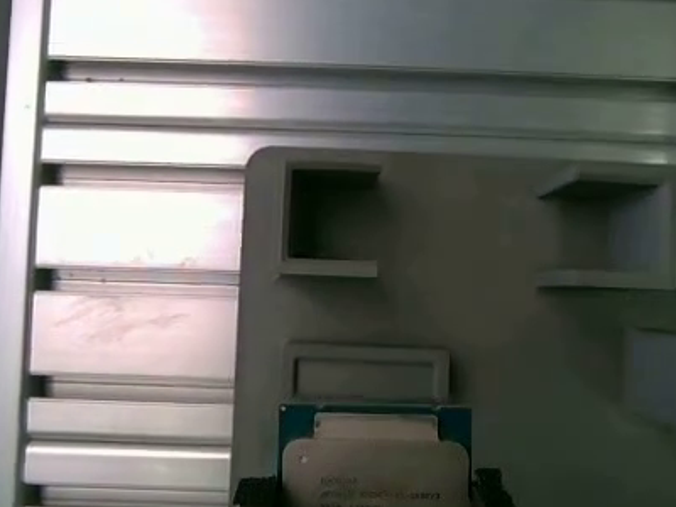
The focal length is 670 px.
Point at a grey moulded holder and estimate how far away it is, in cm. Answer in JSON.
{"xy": [616, 208], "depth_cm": 24.0}
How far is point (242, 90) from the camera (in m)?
0.257
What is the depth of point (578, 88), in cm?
25.8
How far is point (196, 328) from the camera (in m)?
0.251
